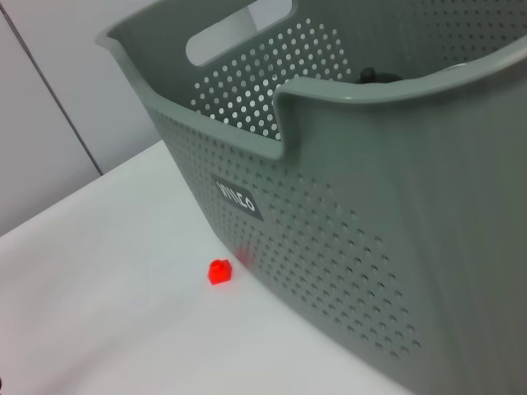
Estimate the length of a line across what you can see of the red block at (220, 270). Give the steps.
Actual size ~ 1.9 cm
Edges: (220, 259), (220, 284)
Apparent size = 284 - 259 = 25 px
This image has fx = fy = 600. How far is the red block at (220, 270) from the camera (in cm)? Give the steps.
Distance from the camera = focal length * actual size / apparent size = 600 * 1.9 / 25 = 45.6 cm
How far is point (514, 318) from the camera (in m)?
0.236
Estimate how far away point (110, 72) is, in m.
0.718
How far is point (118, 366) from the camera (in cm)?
41.5
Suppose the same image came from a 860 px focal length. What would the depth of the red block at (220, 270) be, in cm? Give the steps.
Distance from the camera = focal length * actual size / apparent size = 860 * 1.9 / 25 = 65.4 cm
